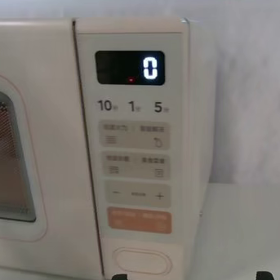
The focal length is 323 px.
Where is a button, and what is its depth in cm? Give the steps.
Position in the image: (141, 261)
Endpoints: (115, 258), (171, 265)
Size in pixels = √((171 − 115)² + (265 − 258)²) = 56 px
Physical size ≈ 5.4 cm
Distance from the camera = focal length × physical size / size in pixels = 323 × 5.4 / 56 = 31.1 cm
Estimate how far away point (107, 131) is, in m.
0.257
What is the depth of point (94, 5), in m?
0.555
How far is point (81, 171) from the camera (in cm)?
27.5
